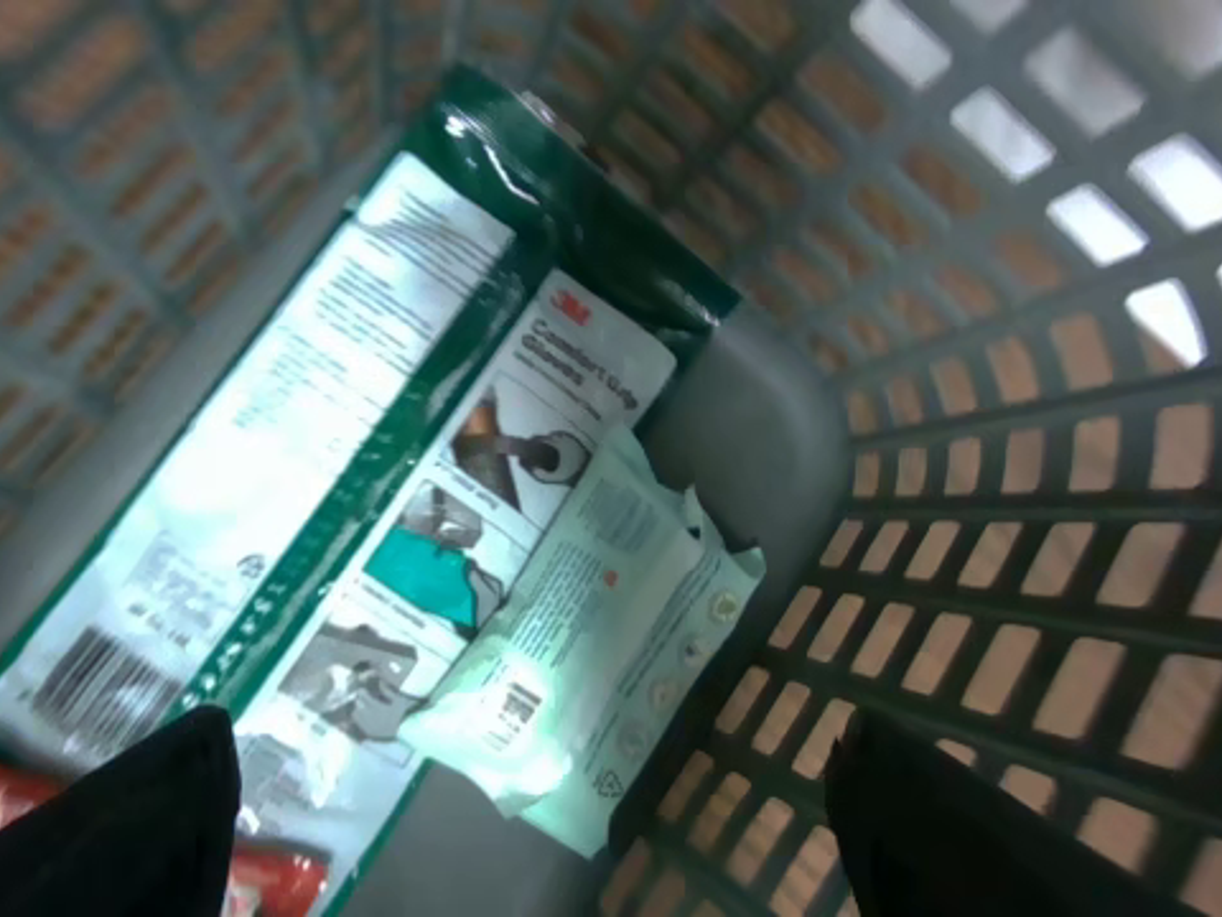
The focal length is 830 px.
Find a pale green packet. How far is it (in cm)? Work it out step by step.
Location: (627, 564)
Opposite edges: (484, 790), (694, 495)
Apparent size = sqrt((694 - 484)^2 + (790 - 495)^2) = 362 px
Physical size ≈ 12.7 cm
Depth = focal length * physical size / apparent size = 830 * 12.7 / 362 = 29.1 cm
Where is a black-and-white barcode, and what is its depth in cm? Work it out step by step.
Location: (105, 696)
Opposite edges: (76, 741), (134, 654)
Apparent size = sqrt((134 - 76)^2 + (741 - 654)^2) = 105 px
Physical size ≈ 3.2 cm
Depth = focal length * physical size / apparent size = 830 * 3.2 / 105 = 25.3 cm
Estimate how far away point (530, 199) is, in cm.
30.2
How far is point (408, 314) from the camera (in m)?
0.29
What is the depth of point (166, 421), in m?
0.28
